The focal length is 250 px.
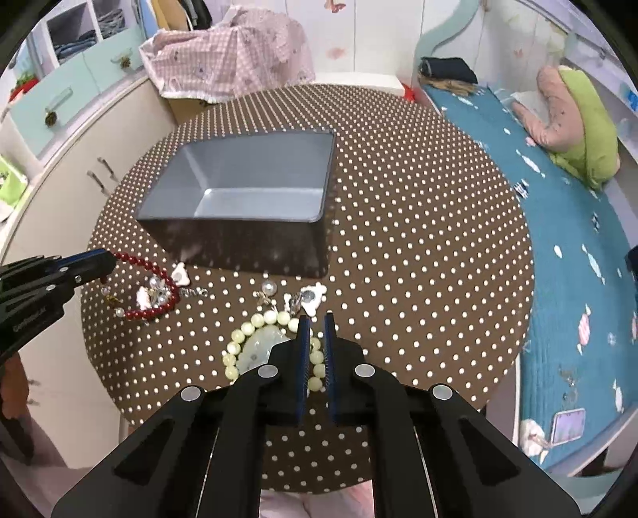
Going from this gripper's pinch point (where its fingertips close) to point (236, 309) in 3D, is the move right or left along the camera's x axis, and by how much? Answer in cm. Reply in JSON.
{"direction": "left", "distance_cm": 6.1}

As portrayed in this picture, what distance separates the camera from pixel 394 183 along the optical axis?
23.5cm

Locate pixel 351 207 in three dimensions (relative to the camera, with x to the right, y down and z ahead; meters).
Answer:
(0.034, -0.053, 0.223)

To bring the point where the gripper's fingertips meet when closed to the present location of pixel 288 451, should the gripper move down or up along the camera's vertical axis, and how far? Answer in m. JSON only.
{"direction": "down", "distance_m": 0.087}

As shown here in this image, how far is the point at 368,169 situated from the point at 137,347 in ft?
0.949

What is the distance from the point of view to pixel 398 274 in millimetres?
186

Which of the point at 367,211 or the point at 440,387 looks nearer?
the point at 440,387

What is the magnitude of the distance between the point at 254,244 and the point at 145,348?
0.454ft

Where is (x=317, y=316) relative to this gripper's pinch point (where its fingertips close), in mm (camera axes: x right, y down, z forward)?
(1, 0, 46)

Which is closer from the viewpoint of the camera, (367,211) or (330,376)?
(330,376)

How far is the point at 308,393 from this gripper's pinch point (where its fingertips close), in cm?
5.3

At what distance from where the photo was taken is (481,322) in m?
0.160

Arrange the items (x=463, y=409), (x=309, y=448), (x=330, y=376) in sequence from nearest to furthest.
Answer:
(x=463, y=409) < (x=330, y=376) < (x=309, y=448)

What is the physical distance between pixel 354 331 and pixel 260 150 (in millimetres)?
169

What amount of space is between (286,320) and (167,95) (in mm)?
1108

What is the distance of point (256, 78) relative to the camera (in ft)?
2.334

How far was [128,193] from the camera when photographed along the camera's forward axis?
278mm

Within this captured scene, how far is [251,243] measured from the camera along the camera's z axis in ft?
0.516

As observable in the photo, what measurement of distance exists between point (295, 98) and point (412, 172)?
261mm

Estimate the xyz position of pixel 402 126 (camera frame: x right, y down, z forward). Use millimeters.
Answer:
(122, -194, 289)

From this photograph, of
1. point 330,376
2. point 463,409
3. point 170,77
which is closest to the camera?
point 463,409

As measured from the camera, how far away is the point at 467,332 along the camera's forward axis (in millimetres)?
157

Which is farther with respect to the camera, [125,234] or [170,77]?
[170,77]

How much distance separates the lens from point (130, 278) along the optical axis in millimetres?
208

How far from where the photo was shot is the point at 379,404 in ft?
0.200

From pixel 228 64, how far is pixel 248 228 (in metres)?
0.911

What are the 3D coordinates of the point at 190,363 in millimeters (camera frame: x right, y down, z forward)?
(-96, 76, 163)
